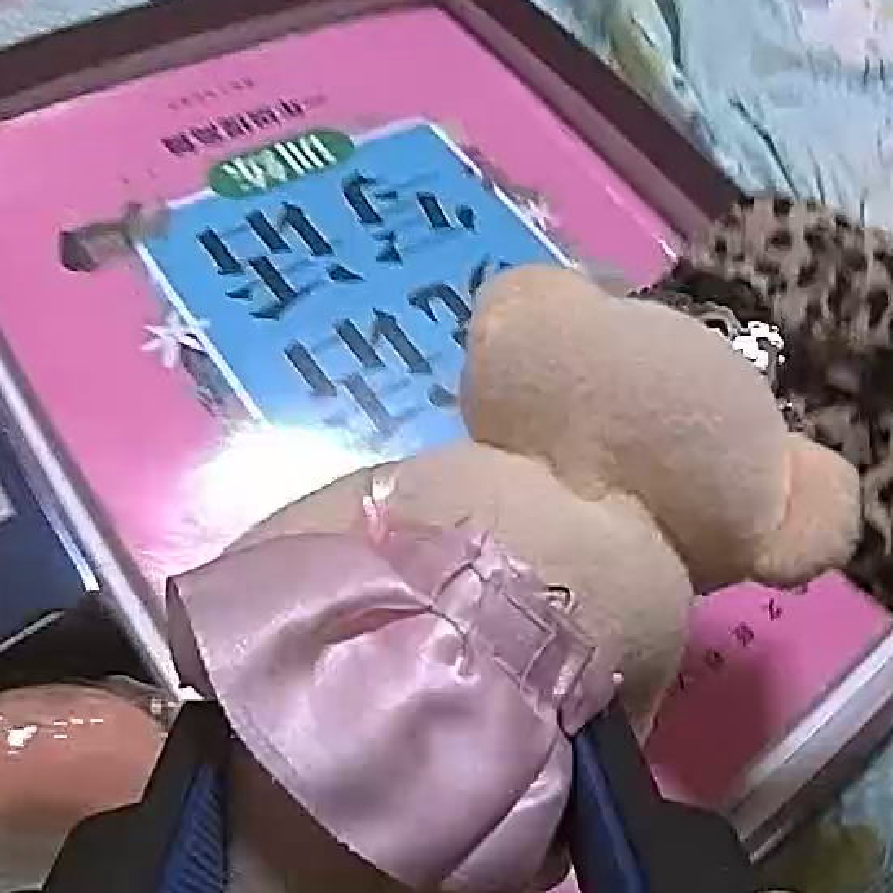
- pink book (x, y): [287, 261]
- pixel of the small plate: small plate not visible
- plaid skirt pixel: not found
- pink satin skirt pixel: [499, 571]
